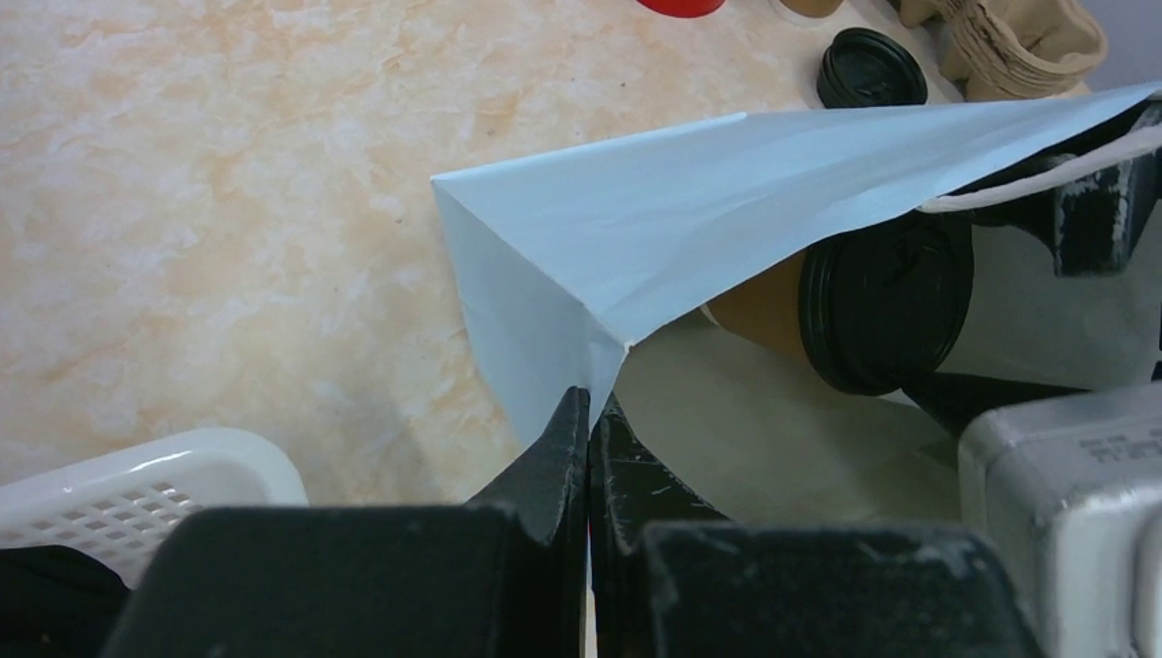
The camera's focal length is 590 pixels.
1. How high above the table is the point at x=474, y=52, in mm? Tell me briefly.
Its height is 0 millimetres.
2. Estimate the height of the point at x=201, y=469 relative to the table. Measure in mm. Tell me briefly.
It's 98 millimetres up.
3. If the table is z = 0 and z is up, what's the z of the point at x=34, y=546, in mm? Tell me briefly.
It's 81 millimetres up.
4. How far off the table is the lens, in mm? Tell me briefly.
It's 362 millimetres up.
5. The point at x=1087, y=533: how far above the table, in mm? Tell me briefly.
Its height is 294 millimetres.
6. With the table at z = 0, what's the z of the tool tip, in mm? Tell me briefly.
The tips are 219 millimetres up.
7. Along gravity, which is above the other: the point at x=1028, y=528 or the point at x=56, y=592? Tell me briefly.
The point at x=1028, y=528 is higher.
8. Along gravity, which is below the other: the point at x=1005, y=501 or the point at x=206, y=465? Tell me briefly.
The point at x=206, y=465 is lower.
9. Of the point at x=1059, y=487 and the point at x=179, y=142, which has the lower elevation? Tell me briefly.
The point at x=179, y=142 is lower.
